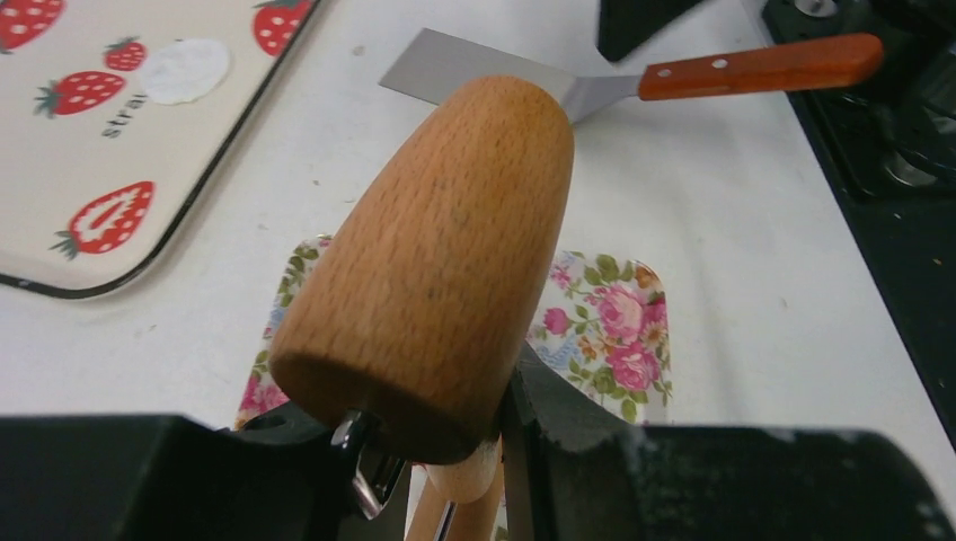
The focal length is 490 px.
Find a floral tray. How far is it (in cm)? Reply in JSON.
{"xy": [599, 326], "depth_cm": 27.4}
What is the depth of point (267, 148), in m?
0.35
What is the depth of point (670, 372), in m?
0.25
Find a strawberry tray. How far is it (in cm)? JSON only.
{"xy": [124, 72], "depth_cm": 38.5}
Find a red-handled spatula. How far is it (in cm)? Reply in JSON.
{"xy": [828, 62], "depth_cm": 23.9}
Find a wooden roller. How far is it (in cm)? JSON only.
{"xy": [399, 337], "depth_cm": 6.0}
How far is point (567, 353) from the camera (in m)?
0.27
